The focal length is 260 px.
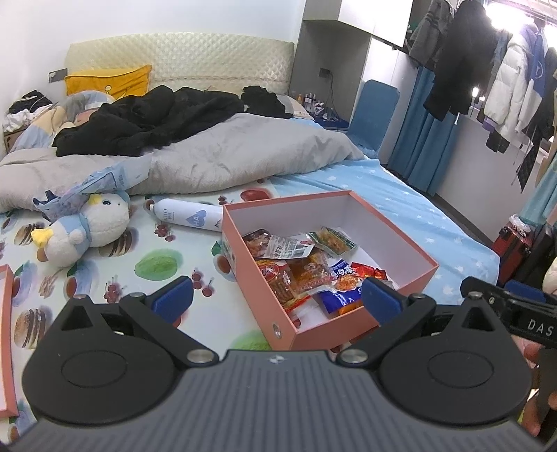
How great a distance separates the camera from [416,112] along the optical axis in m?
2.146

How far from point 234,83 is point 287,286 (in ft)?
6.065

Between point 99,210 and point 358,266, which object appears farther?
point 358,266

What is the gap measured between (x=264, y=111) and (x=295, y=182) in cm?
82.6

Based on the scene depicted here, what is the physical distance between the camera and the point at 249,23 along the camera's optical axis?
1.630 meters

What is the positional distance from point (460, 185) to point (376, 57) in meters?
1.408

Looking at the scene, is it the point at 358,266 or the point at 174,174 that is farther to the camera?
the point at 174,174

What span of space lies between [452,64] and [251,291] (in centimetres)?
156.3

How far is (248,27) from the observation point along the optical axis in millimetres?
1652

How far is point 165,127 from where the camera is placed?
0.808 meters

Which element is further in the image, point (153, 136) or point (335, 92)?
point (335, 92)

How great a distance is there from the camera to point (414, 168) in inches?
90.73

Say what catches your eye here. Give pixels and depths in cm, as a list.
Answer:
- fruit-printed bed sheet [153,263]: 49.6 cm

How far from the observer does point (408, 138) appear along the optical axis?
2.318 metres

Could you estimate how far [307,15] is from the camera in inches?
64.88

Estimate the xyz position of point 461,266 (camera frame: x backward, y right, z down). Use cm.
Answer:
(-62.8, 55.0, 14.3)

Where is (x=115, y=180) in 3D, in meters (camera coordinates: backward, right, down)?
(-0.498, -0.366, -0.085)

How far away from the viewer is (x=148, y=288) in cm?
44.5
